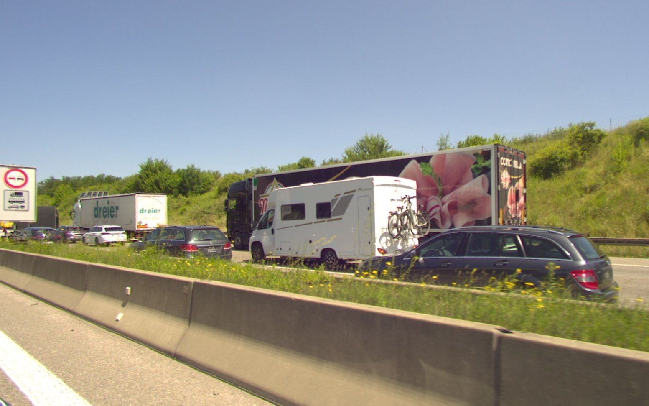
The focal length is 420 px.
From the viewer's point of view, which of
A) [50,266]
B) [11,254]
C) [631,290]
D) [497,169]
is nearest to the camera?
[631,290]

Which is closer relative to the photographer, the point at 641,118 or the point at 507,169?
the point at 507,169

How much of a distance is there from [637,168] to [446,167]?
16246mm

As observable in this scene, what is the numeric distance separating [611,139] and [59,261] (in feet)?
105

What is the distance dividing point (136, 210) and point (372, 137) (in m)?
19.6

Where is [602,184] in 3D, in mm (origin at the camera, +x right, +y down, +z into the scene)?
(16351, -1049, 23655)

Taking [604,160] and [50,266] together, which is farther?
[604,160]

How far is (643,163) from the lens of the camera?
23.6m

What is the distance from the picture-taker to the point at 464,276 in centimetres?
650

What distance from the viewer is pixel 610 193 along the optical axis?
2244cm

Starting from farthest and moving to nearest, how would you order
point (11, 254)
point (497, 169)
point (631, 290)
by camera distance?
point (497, 169)
point (11, 254)
point (631, 290)

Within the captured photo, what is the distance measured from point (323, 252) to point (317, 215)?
120 centimetres

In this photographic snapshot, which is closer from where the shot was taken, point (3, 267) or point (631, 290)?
point (631, 290)

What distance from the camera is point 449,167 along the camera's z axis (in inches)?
572

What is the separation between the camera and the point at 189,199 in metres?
57.9

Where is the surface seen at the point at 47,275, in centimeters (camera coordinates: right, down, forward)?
(-560, 144, 875)

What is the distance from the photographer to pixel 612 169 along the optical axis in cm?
2464

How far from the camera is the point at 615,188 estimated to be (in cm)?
2265

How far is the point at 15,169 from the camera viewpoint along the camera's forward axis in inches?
630

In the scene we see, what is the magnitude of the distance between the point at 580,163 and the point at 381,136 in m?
14.8

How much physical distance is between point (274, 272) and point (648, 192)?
20978mm

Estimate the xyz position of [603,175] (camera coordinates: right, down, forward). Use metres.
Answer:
(16.84, -1.61, 24.28)

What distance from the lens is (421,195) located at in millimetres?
12073
